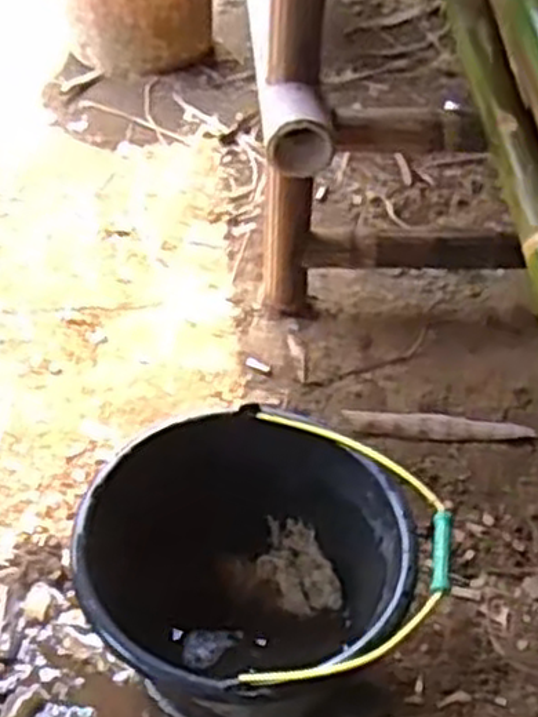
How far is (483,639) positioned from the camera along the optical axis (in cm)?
94.1

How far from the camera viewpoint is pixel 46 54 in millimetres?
1768

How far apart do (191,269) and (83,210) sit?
0.650 ft

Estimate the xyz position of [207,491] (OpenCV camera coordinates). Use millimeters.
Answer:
(-59, 127, 903)

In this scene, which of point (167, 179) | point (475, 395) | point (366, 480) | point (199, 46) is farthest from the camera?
point (199, 46)

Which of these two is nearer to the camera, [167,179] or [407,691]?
[407,691]

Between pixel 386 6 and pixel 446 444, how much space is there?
3.573ft

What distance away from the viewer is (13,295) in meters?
1.266

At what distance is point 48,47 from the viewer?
178.9 centimetres

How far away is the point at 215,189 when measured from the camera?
144.2 centimetres

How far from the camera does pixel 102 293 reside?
1.279 metres

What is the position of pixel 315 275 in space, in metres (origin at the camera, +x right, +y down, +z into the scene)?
(0.061, -0.110, 1.304)

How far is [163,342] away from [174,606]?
0.399m

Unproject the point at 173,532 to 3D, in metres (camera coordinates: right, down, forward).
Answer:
(-0.092, 0.167, 0.900)

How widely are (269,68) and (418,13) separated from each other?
93.1cm

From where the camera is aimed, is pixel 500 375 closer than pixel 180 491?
No

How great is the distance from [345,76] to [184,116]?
12.11 inches

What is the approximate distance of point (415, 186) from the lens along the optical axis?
1449 millimetres

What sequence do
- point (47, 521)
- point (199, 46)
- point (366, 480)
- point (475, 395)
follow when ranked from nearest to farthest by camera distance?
point (366, 480)
point (47, 521)
point (475, 395)
point (199, 46)

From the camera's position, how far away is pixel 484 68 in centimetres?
105.3

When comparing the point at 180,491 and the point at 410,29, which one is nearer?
the point at 180,491

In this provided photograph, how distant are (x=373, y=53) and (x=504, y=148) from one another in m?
0.829

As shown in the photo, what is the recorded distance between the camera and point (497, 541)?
102.6 centimetres
